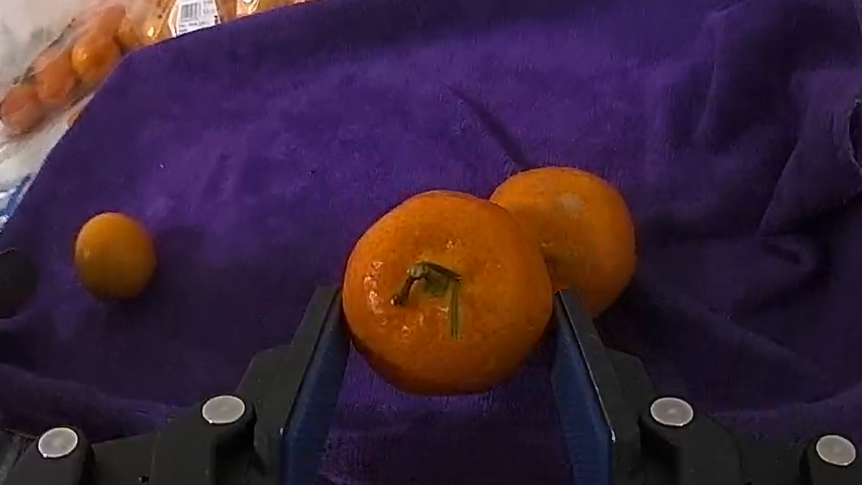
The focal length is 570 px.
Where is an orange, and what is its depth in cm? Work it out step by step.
Pixel: (444, 282)
Endpoints: (364, 355), (529, 237)
Span in the image = √((529 - 364)² + (355 - 237)²) = 203 px
True span ≈ 3.9 cm
Depth = focal length × true span / span in the image = 570 × 3.9 / 203 = 11.0 cm
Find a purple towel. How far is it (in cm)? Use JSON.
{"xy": [690, 71], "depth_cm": 19.2}
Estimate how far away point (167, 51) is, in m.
0.282
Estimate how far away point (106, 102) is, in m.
0.266
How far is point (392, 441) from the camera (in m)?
0.134
